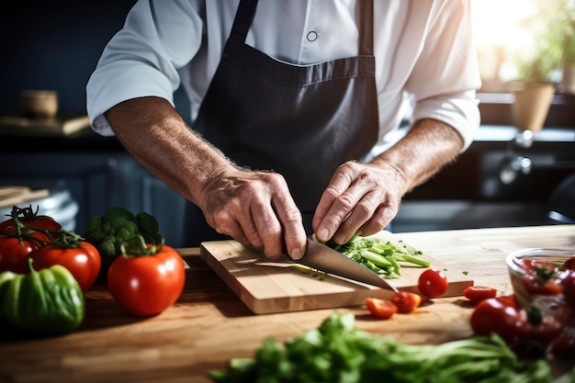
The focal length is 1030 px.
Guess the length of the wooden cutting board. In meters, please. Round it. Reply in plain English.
From one end to the other, the wooden cutting board is roughly 0.4 metres.
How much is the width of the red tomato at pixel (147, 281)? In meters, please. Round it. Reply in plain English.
A gripper closing on the red tomato at pixel (147, 281) needs an opening of about 0.1 metres.
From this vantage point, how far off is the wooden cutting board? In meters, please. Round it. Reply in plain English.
The range from the camera to the wooden cutting board is 1.4 metres.
